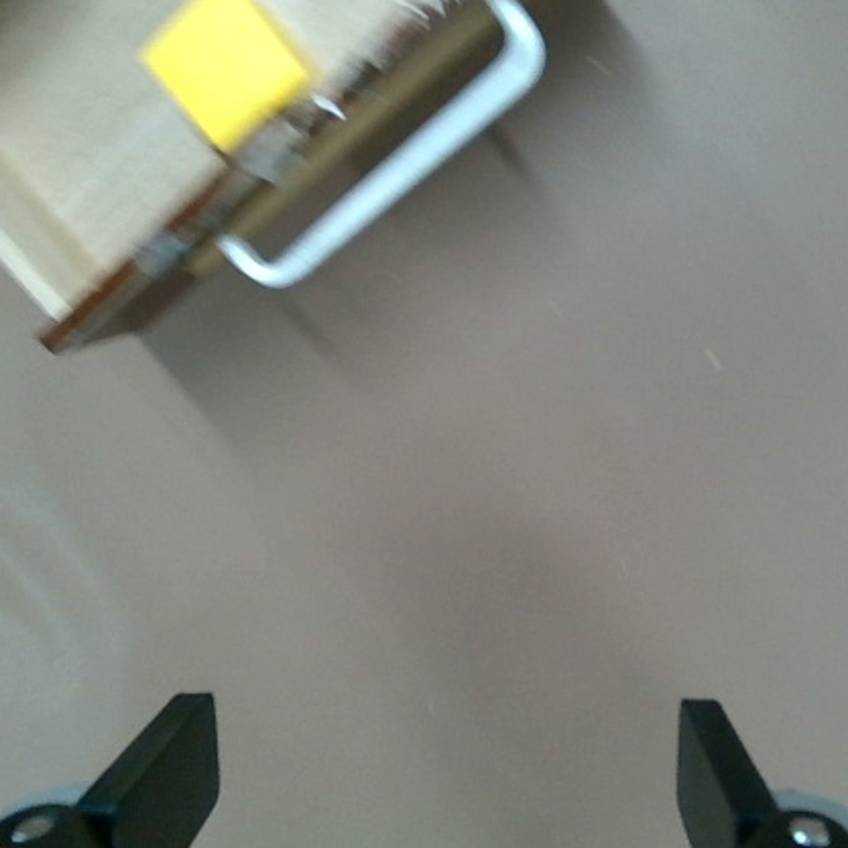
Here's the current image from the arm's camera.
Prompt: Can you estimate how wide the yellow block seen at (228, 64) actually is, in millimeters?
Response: 51 millimeters

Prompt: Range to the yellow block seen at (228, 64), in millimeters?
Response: 319 millimeters

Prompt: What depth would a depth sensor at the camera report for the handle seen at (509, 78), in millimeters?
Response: 328 millimeters

